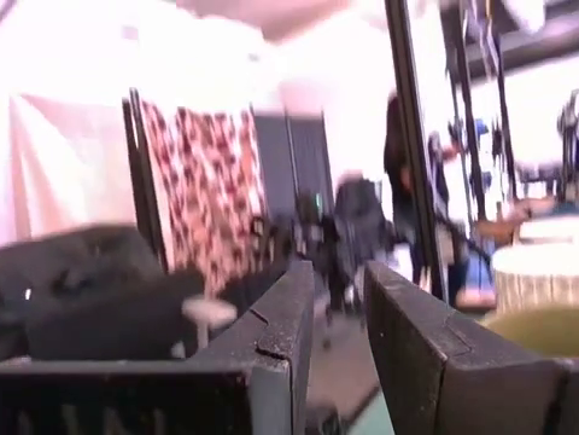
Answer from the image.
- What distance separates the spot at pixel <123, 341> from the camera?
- 130.7 cm.
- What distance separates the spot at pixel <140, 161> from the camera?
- 227.4 cm.
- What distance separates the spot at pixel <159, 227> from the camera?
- 233.7 cm.
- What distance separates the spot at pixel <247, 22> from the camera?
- 321.6 cm.
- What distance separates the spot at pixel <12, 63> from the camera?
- 185.8 cm.
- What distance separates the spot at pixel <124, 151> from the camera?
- 222.3 cm.
